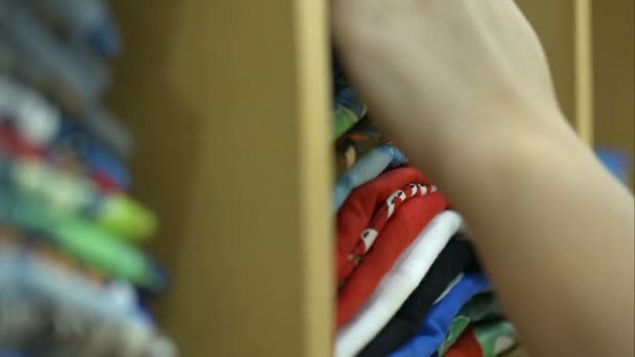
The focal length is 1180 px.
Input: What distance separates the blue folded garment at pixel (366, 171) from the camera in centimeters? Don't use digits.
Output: sixty-eight centimetres
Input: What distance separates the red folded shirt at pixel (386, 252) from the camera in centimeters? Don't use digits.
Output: sixty-nine centimetres
